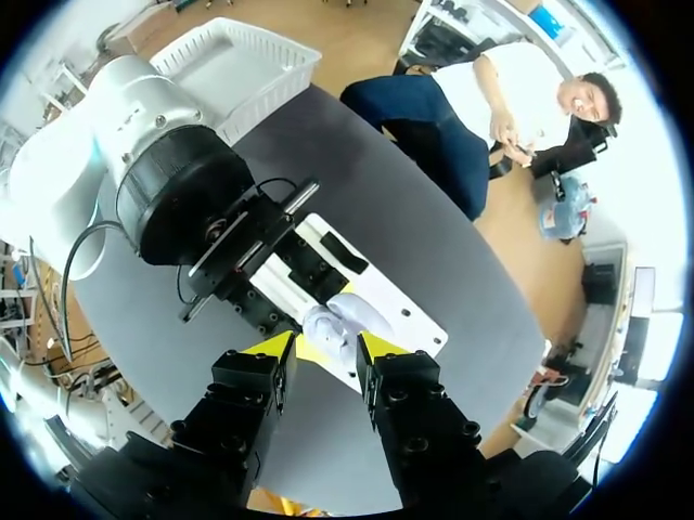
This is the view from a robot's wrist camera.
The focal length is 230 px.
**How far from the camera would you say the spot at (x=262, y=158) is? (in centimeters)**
It's 32.2 centimeters away.

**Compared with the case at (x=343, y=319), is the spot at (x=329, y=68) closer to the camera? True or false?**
false

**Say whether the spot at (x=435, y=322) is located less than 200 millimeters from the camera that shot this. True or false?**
false

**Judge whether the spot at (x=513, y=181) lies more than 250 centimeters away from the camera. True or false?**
false

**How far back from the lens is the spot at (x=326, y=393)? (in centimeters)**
The spot at (x=326, y=393) sits about 30.6 centimeters away.

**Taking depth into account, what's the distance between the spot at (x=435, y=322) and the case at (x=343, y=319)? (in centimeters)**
It comes to 27.4 centimeters.

